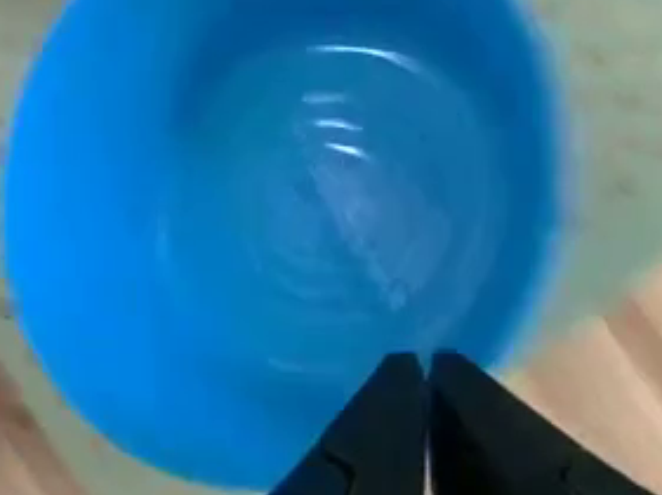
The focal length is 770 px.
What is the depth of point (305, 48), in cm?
19.3
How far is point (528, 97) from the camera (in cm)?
15.8
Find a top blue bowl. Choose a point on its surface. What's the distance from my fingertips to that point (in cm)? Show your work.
Where the fingertips would meet: pixel (433, 385), depth: about 10.9 cm
Top blue bowl: pixel (283, 168), depth: about 19.8 cm
Ahead = object depth - fingertip depth = 19.8 - 10.9 = 8.9 cm
Right of the fingertips: about -3.0 cm
Down from the fingertips: about -4.1 cm
Distance = sqrt(ahead^2 + right^2 + down^2) = sqrt(8.9^2 + (-3.0)^2 + (-4.1)^2) = 10.2 cm
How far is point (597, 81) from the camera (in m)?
0.20
